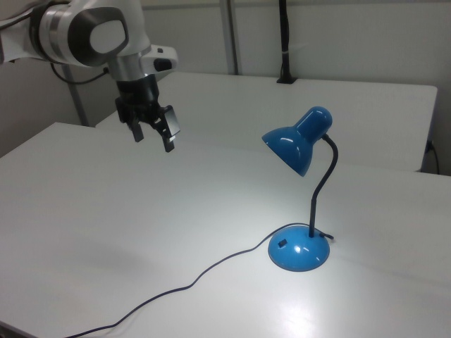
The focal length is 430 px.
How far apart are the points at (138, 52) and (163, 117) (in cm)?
12.9
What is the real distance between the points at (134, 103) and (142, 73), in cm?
6.4
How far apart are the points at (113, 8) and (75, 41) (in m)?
0.091
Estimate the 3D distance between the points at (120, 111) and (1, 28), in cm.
28.4
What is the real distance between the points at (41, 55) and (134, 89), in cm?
16.8
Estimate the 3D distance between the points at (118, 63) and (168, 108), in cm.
12.6
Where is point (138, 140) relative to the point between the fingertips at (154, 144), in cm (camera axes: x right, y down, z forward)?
-3.9, -1.0, 1.9
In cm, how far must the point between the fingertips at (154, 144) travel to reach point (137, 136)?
4.6
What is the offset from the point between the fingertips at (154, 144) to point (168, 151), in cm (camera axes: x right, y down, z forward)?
3.3, 1.5, -3.4
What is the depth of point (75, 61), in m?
0.682
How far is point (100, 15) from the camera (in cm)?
67.0
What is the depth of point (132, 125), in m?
0.914
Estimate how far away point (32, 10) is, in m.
0.707
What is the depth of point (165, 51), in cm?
79.9
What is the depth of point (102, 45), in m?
0.680
